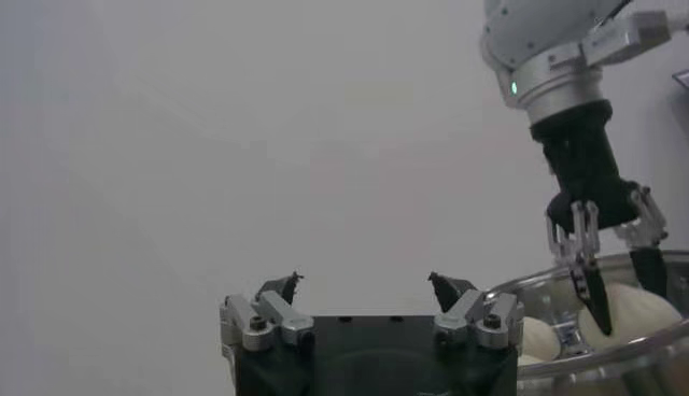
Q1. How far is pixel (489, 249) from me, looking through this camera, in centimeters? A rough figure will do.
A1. Close to 72 centimeters.

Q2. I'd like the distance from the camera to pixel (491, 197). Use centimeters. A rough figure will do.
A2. Looks like 74 centimeters.

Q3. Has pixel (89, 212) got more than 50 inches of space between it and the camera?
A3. No

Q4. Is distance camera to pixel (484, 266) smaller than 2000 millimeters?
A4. Yes

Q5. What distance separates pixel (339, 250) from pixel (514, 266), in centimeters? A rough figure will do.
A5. My estimate is 36 centimeters.

